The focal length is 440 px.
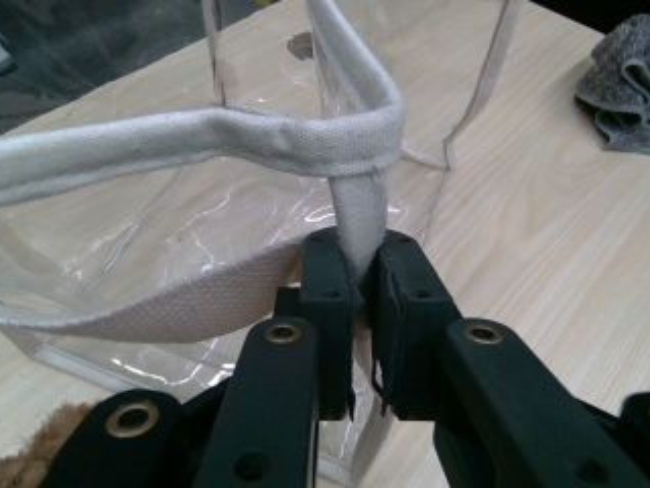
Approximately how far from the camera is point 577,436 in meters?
0.051

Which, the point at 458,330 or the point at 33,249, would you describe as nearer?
the point at 458,330

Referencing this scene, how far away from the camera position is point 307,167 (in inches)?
3.42

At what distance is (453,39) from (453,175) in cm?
19.1

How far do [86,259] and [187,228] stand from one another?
72mm

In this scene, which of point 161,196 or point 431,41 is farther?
point 431,41

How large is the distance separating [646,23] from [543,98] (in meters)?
0.089

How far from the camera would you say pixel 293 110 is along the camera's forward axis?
1.279 ft

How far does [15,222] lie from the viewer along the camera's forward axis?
1.028 feet

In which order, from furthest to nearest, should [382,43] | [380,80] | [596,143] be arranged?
[382,43] → [596,143] → [380,80]

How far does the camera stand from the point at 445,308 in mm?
78

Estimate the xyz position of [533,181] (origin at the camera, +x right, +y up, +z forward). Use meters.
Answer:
(0.166, 0.050, 0.353)

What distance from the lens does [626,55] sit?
13.60 inches

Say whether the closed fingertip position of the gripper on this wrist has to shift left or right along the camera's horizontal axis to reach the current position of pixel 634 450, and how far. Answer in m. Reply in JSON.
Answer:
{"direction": "right", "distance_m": 0.031}

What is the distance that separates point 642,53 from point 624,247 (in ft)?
0.515

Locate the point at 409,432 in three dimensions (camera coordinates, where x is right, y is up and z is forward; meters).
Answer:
(0.047, -0.105, 0.247)

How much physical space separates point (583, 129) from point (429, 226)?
0.614 ft

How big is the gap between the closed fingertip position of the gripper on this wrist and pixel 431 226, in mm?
224

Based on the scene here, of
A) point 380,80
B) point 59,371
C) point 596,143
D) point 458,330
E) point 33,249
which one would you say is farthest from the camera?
point 596,143

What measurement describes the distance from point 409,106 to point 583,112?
16.0 cm

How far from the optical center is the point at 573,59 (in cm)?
44.8

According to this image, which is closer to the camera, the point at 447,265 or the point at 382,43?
the point at 447,265

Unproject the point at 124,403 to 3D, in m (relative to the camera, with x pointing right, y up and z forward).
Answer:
(-0.028, -0.022, 0.060)

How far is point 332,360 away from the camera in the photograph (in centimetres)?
8.0

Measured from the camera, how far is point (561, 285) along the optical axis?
30.1 centimetres

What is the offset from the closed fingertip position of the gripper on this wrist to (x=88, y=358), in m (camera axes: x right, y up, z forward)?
(-0.151, -0.062, 0.149)

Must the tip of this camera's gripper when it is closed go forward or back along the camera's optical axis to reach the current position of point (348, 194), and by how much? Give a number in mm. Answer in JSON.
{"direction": "back", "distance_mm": 22}
